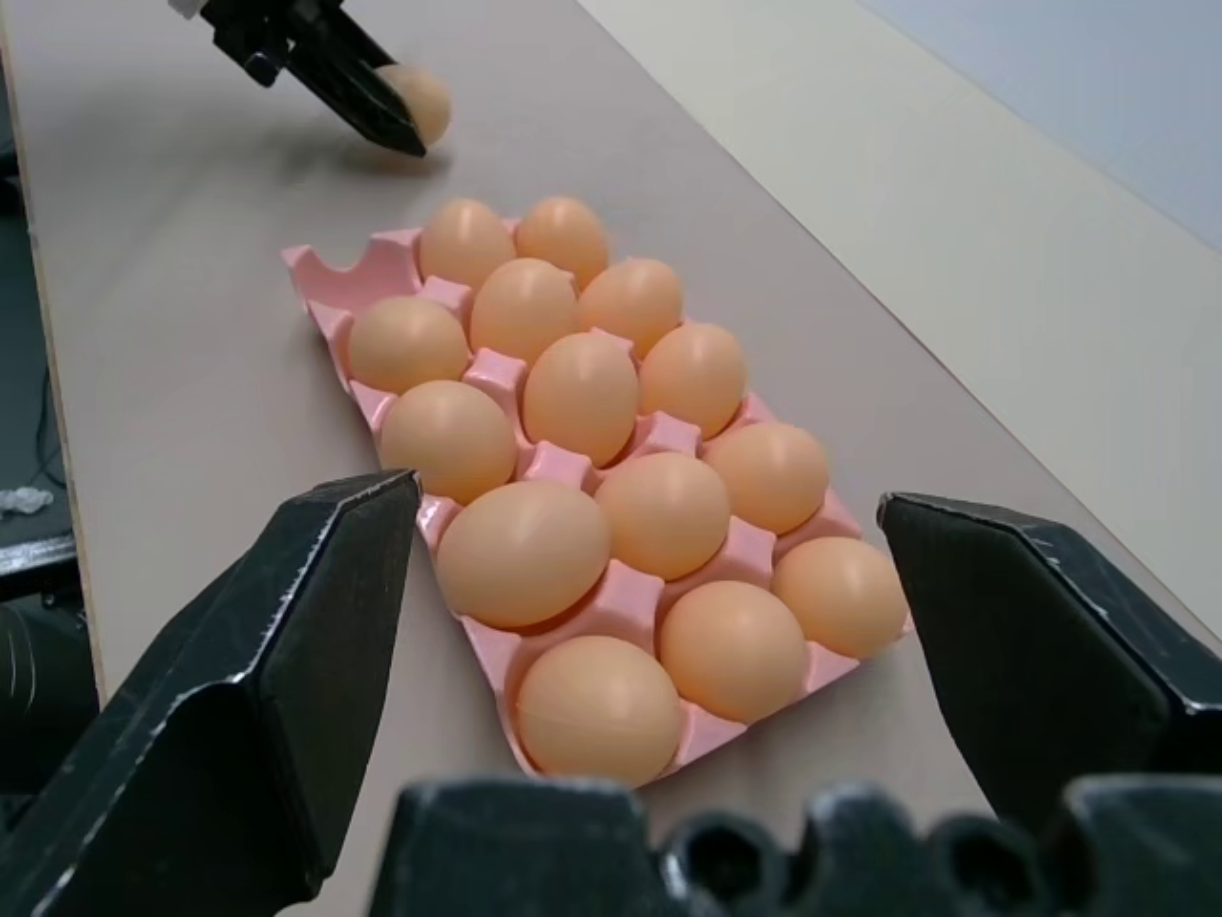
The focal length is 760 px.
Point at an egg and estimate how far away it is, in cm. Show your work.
Location: (600, 715)
Opposite edges: (518, 696), (682, 720)
Size in the image = √((682 − 518)² + (720 − 696)²) = 166 px
True size ≈ 4.2 cm
Distance from the camera = focal length × true size ÷ size in the image = 760 × 4.2 ÷ 166 = 19.2 cm
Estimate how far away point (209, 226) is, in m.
0.336
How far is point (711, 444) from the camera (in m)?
0.270
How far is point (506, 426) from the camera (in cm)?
23.8
